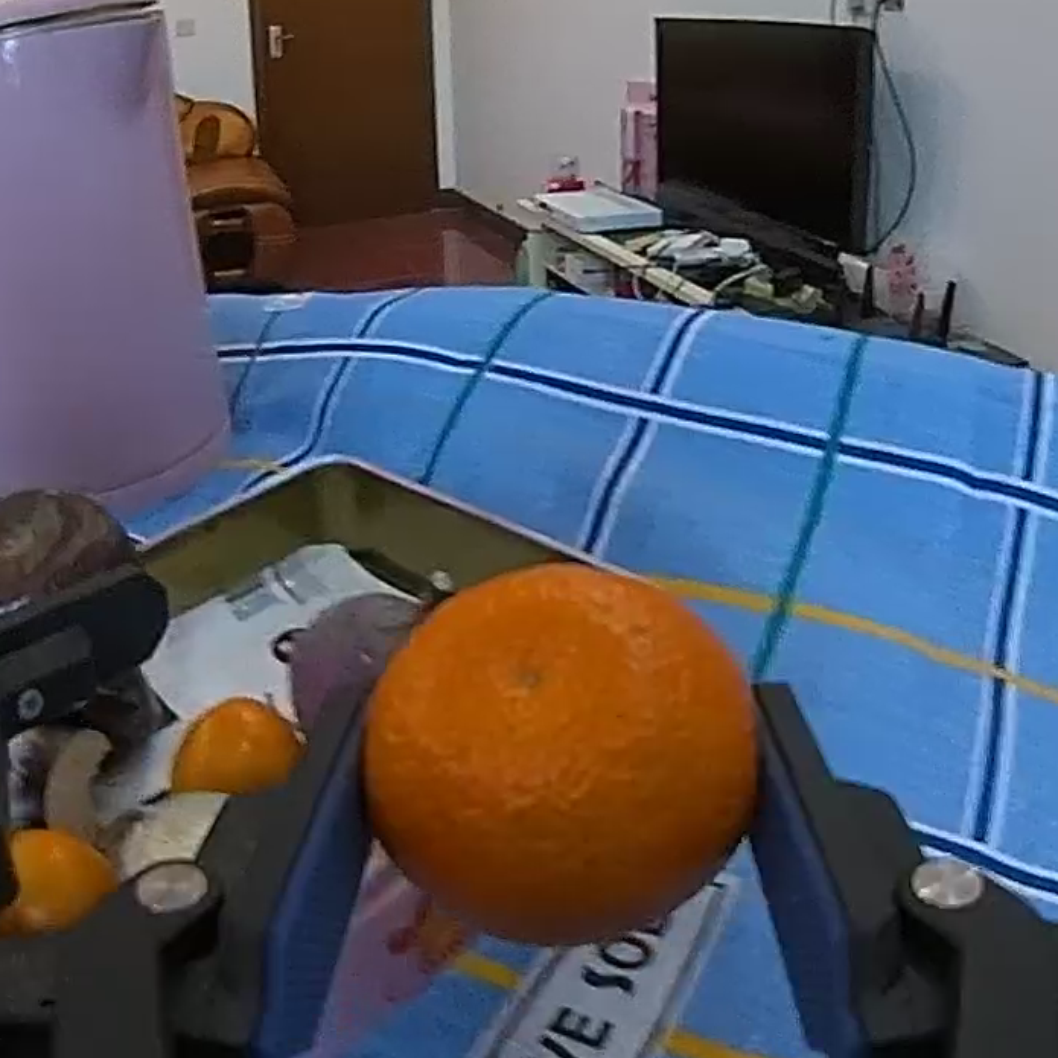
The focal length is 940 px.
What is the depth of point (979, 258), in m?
1.548
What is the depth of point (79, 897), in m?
0.174
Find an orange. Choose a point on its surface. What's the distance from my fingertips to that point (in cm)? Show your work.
Where the fingertips would meet: at (560, 730), depth ≈ 12.9 cm
Orange: at (559, 732), depth ≈ 9.3 cm
Ahead = object depth − fingertip depth = 9.3 − 12.9 = -3.6 cm
Right of the fingertips ≈ 0.0 cm
Down from the fingertips ≈ -1.0 cm
Total distance = √(ahead² + right² + down²) = √((-3.6)² + 0.0² + (-1.0)²) = 3.7 cm
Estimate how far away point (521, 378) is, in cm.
40.3
